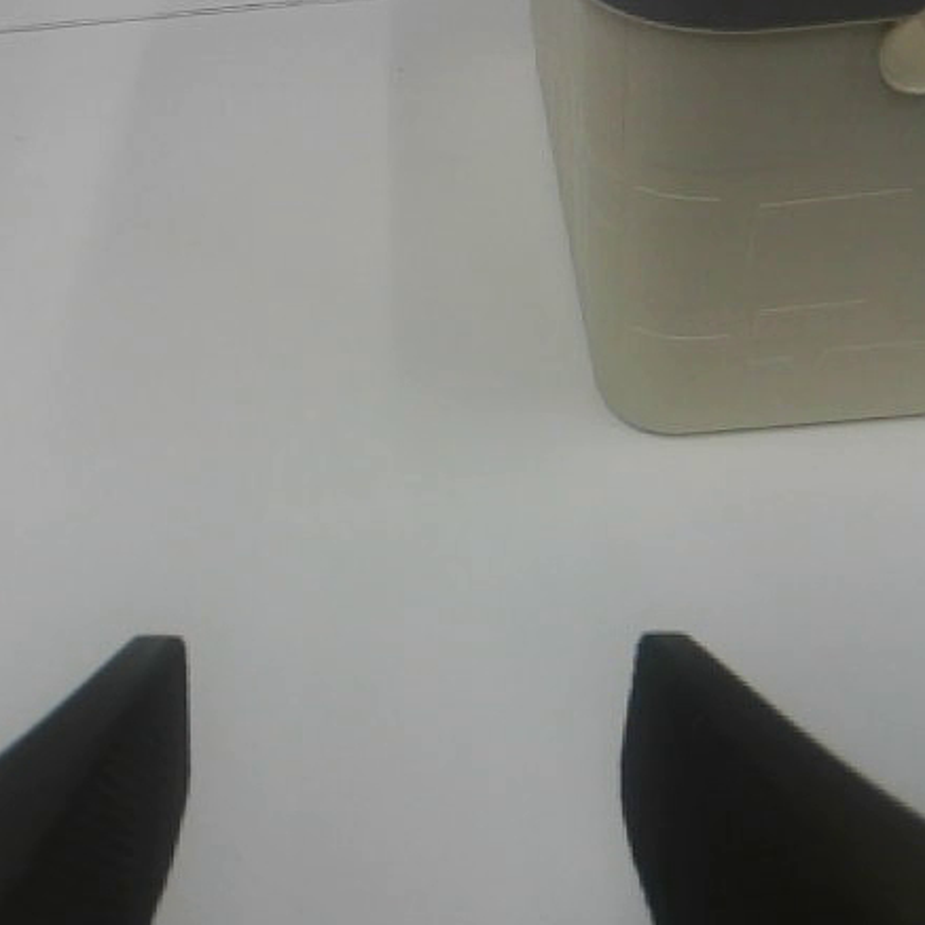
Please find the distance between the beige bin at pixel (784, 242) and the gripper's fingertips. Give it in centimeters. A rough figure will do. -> 25
